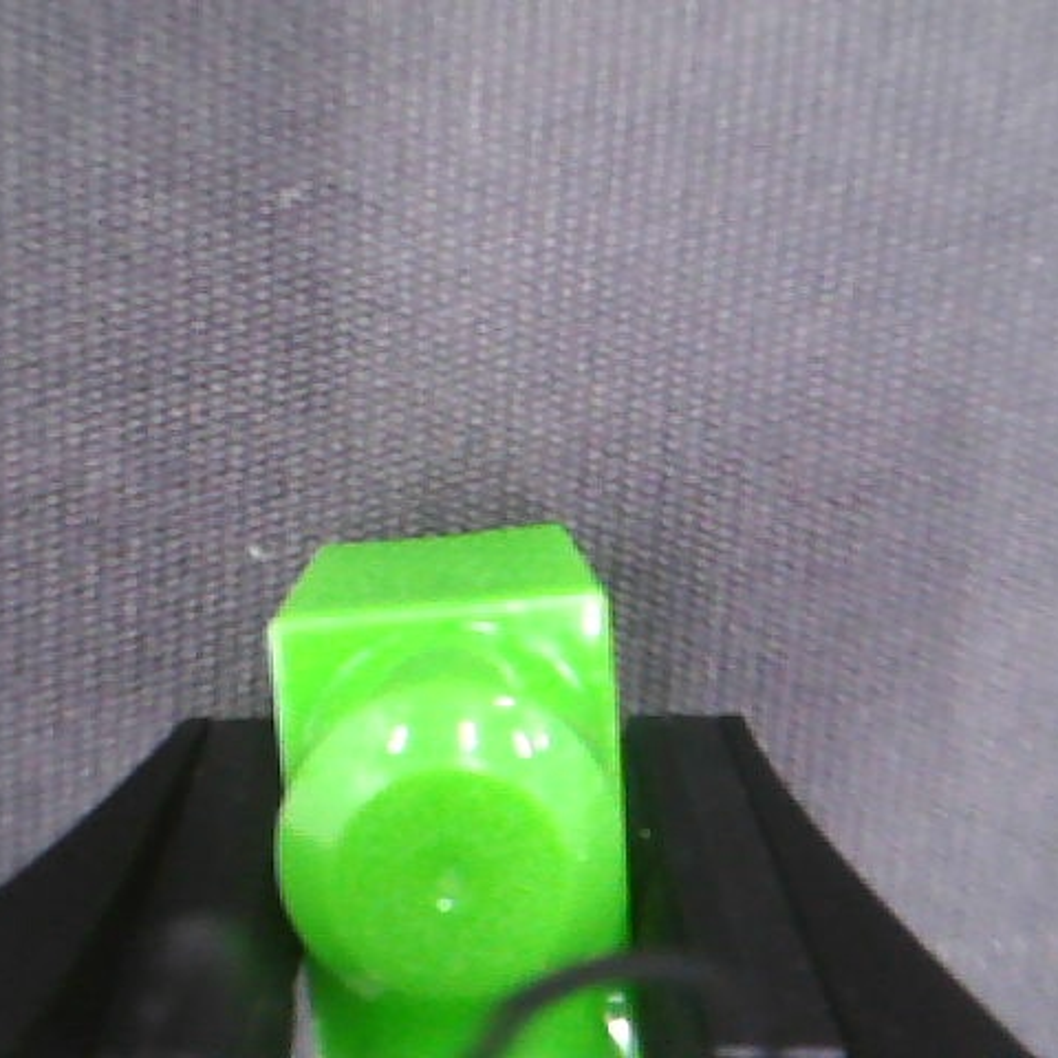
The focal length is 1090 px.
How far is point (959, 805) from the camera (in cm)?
14.0
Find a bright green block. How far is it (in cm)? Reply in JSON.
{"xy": [450, 843], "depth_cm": 8.5}
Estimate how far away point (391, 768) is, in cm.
8.5
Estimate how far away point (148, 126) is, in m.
0.128
